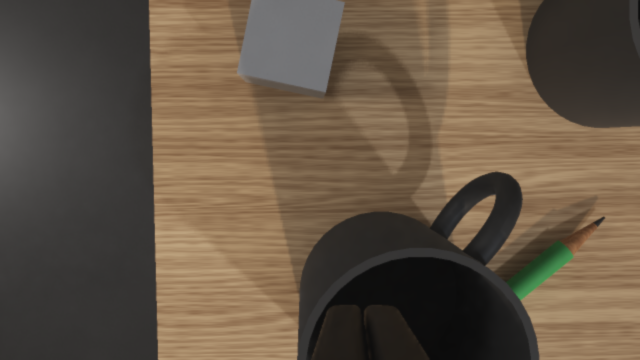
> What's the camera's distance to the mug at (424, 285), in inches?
11.8 in
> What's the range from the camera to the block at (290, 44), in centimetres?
25.5 cm
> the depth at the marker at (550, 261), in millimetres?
294 mm
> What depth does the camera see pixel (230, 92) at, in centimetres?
29.5 cm
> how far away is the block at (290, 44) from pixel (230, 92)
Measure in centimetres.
5.4 cm
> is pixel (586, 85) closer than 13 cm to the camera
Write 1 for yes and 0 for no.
0
